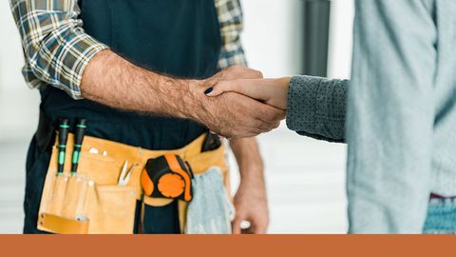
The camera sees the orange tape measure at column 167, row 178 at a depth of 6 feet.
